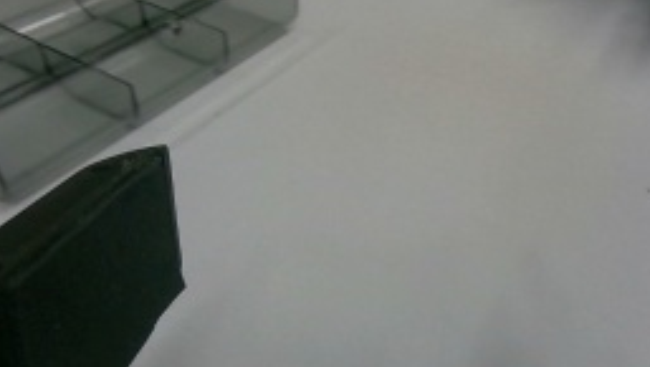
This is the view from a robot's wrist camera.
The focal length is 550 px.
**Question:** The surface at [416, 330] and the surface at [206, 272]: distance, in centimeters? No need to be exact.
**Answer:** Best guess: 8 cm.

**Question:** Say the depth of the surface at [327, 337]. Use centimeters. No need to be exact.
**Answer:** The camera is 19 cm from the surface at [327, 337].

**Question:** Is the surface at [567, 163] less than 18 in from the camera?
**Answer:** yes

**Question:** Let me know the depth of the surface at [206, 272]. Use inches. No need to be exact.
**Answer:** Depth: 8 in.

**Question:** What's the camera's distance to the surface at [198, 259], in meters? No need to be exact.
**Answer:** The surface at [198, 259] sits about 0.21 m away.

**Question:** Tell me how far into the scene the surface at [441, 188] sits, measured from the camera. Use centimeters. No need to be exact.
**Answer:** It's about 23 cm away.

